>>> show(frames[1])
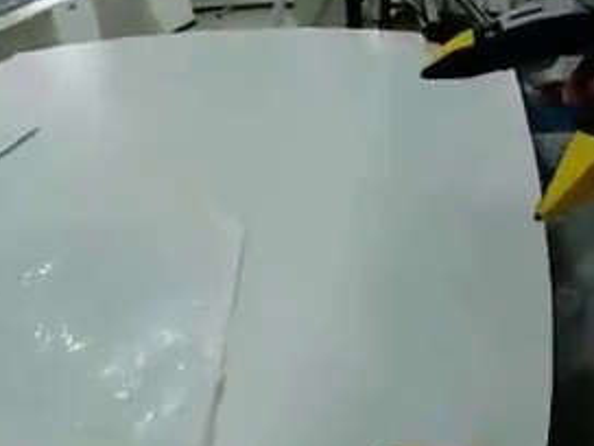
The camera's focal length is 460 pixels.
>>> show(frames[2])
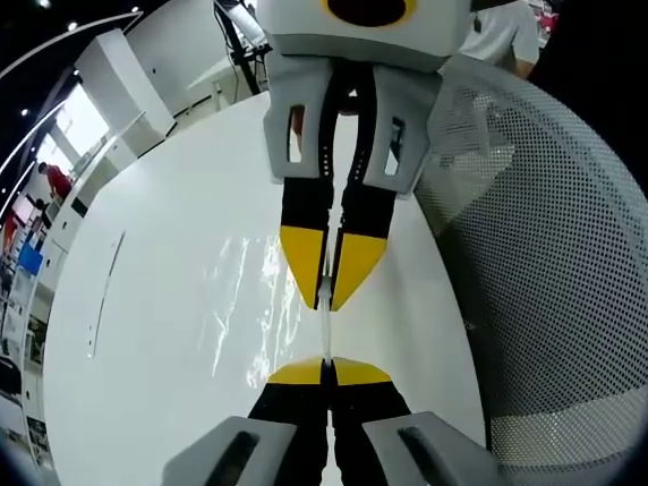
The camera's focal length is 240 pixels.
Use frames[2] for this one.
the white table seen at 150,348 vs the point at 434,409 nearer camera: point at 434,409
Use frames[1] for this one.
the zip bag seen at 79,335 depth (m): 0.257
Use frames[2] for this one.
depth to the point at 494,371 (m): 0.173
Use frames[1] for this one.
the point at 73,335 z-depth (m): 0.257
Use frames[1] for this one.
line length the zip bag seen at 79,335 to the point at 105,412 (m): 0.064
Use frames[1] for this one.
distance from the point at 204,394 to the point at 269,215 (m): 0.156
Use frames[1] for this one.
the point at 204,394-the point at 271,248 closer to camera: point at 204,394
